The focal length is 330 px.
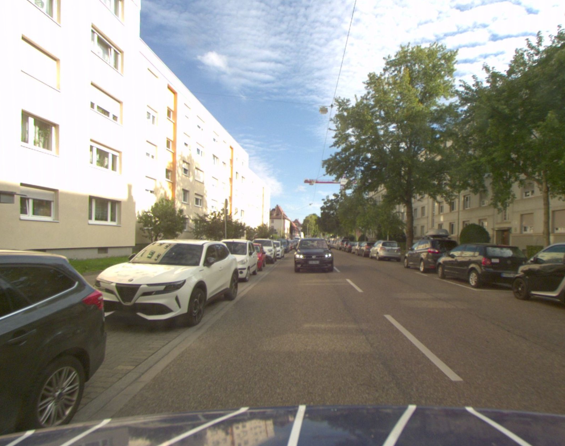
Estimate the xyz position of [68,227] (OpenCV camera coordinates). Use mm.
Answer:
(-9386, 270, 15121)

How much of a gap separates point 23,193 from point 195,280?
11185mm

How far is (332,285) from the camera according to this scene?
11149 millimetres

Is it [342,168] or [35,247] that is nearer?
[35,247]

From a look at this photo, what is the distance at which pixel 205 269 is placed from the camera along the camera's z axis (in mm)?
6623

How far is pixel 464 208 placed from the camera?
3703cm

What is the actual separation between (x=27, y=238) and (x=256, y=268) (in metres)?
8.82

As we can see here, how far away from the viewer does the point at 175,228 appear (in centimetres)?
2510

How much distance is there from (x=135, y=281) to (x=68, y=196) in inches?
470

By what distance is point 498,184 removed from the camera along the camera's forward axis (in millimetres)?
15088

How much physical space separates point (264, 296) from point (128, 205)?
1316 centimetres

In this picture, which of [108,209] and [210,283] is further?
[108,209]

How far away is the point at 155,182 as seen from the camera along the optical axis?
2756 cm

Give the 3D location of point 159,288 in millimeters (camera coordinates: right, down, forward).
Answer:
(-1974, 1087, 5398)

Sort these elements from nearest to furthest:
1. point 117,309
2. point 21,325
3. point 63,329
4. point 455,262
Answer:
1. point 21,325
2. point 63,329
3. point 117,309
4. point 455,262

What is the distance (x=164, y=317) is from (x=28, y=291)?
271 centimetres

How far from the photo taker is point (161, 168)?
2829 centimetres

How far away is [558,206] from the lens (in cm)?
2280

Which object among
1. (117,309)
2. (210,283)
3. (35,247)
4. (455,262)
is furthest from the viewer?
(35,247)

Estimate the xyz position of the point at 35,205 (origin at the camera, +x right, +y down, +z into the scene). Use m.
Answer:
(-10.07, -0.66, 14.19)

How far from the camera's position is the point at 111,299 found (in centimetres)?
525

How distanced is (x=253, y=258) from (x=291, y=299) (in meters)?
4.68

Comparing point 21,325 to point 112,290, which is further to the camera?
point 112,290
